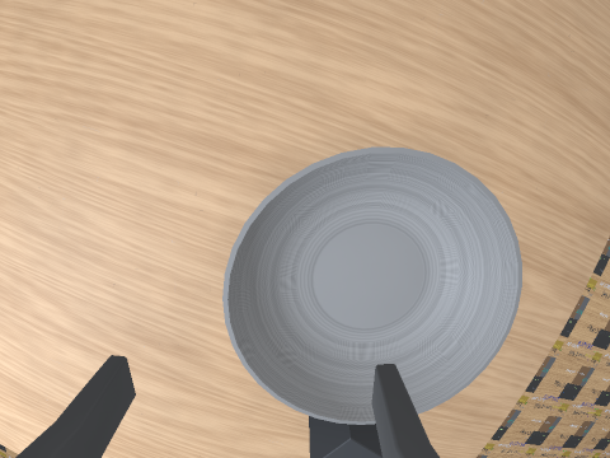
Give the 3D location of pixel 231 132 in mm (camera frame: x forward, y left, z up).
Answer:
(242, 44, 58)

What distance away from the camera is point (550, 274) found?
10.63 inches

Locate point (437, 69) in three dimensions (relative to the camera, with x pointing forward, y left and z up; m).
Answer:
(0.231, -0.082, 0.099)

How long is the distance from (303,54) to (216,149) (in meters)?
0.078

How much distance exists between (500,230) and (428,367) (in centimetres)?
10.6

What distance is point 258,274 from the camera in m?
0.243

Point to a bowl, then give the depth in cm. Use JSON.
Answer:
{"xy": [371, 283], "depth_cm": 26.5}

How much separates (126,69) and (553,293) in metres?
0.344

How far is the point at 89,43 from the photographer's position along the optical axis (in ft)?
0.732

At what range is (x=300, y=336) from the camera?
10.49 inches

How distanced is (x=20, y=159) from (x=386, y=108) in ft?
0.839

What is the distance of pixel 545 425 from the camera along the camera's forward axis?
44.98 inches

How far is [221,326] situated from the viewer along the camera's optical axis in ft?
0.911

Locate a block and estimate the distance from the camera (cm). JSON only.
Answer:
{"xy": [343, 440], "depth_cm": 24.1}

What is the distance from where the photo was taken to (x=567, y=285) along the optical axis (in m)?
0.273

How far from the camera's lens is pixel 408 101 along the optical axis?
0.237 meters
